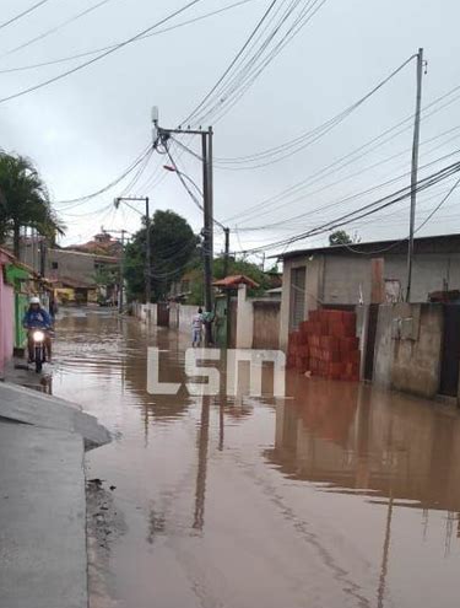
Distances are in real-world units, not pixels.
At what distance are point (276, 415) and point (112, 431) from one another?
121 inches

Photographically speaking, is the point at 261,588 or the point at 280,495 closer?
the point at 261,588

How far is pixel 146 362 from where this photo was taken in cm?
1809

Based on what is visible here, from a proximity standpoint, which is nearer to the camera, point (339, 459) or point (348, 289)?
point (339, 459)

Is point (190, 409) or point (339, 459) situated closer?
point (339, 459)

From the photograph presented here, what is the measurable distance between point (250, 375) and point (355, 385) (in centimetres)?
294

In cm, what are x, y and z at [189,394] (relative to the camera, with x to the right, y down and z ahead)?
(-82, 184, 1234)

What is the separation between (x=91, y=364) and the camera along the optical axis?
16845 mm

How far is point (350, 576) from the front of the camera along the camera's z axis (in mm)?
4244

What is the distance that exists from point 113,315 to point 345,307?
144ft

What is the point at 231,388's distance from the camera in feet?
44.0

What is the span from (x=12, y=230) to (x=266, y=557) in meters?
18.7

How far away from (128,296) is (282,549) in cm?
5494

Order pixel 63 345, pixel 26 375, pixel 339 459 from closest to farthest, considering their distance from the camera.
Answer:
1. pixel 339 459
2. pixel 26 375
3. pixel 63 345

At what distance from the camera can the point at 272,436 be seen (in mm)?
8834

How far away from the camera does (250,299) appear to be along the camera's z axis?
25921 mm

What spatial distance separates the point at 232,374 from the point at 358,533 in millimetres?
11249

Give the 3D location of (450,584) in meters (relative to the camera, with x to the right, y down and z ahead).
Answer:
(1.53, 1.93, 4.21)

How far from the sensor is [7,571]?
132 inches

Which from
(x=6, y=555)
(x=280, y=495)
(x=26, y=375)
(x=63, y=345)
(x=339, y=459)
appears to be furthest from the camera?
(x=63, y=345)

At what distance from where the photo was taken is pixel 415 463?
749cm

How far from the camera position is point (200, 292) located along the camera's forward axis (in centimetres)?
3491

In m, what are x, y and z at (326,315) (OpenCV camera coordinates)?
(2.52, 0.29, 16.08)
